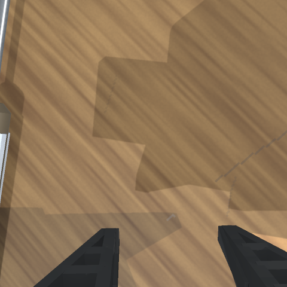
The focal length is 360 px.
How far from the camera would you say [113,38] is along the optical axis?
118 millimetres

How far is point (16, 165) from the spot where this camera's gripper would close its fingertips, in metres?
0.06

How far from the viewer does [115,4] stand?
118 mm

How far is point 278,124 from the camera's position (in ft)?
0.35

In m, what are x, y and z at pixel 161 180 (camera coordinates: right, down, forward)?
(0.006, 0.012, 0.116)

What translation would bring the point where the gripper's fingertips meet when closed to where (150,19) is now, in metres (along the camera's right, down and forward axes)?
(-0.005, -0.065, 0.015)

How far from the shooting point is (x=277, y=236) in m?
0.11

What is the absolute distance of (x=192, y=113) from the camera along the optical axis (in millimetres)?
113

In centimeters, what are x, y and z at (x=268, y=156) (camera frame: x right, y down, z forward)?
(3.7, 0.4, 10.9)

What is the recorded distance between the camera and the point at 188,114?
11.4 centimetres

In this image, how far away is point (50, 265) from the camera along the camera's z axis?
0.13 m

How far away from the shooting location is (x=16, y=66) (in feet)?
0.41

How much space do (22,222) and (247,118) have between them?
0.09m

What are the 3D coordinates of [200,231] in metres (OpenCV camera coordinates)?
(0.018, 0.028, 0.114)

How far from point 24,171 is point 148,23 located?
6.7cm

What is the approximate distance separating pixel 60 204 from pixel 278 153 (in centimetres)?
7.3

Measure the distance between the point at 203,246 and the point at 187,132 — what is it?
0.04m

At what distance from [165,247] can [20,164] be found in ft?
0.19

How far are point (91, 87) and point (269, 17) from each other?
0.06 meters

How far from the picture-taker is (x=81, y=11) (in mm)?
120
